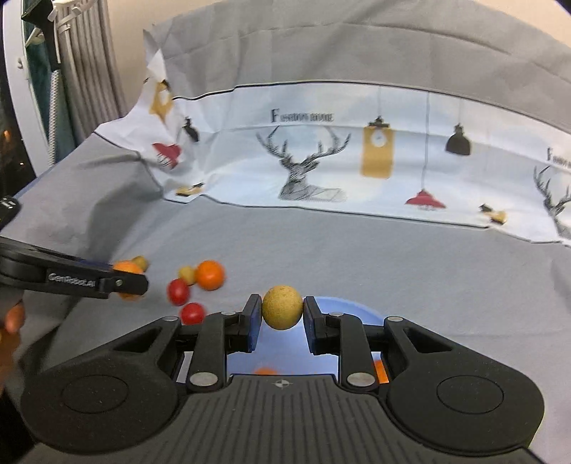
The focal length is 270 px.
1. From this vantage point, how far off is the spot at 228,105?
51.8 cm.
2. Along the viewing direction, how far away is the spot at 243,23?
42.3 cm.
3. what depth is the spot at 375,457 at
3.4 cm.
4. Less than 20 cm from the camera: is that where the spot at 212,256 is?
No.
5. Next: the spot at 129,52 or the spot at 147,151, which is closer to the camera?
The spot at 147,151.
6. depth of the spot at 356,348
7.4 cm.
